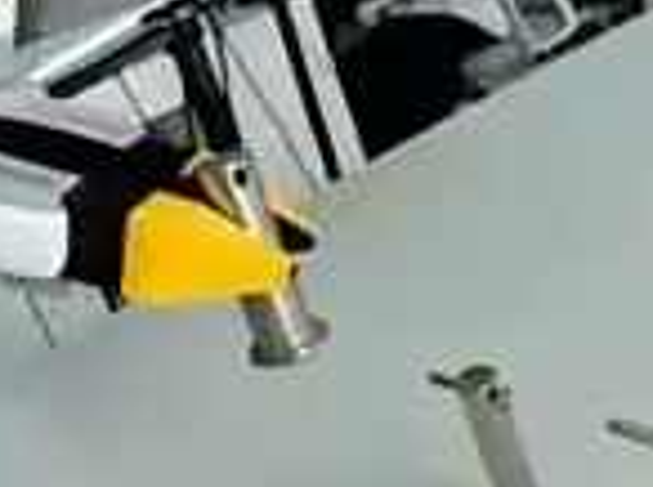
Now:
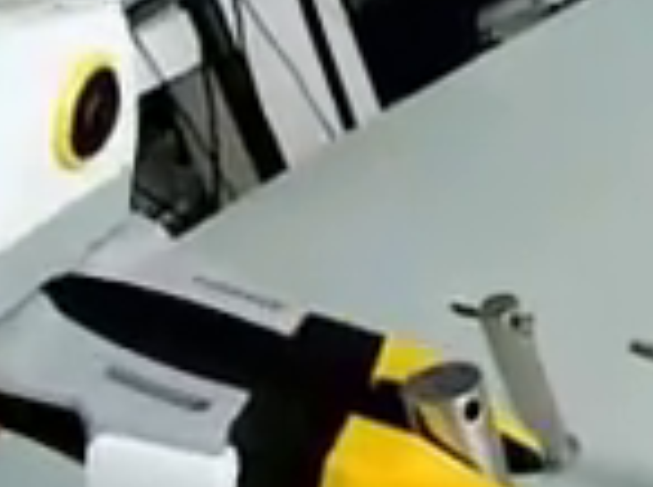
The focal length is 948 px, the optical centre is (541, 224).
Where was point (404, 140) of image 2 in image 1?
[386, 195]
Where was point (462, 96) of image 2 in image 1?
[445, 150]
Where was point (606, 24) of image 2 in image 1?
[587, 80]
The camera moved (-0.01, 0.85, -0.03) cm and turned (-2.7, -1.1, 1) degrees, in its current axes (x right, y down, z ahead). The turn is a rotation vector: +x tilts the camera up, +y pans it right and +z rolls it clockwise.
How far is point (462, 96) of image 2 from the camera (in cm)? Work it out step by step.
In image 1: (445, 150)
Lens distortion: small
Without the rotation = (445, 150) rotated by (2.7, 1.1, -1) degrees = (461, 107)
Disparity in y = 107 - 96 = 11 px
Pixels from centre = 107 - 224 = -117 px
Depth = (focal length * move down - pixels from centre * move ahead) / disparity = (948 * 0.85 - (-117) * (-0.03)) / 11 = (805.8 - 3.51) / 11 = 802.29 / 11 = 72.9 cm
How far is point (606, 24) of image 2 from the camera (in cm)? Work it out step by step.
In image 1: (587, 80)
Lens distortion: small
Without the rotation = (587, 80) rotated by (2.7, 1.1, -1) degrees = (603, 33)
Disparity in y = 33 - 24 = 9 px, too small to triangulate
Estimated depth ≈ 80.6 cm
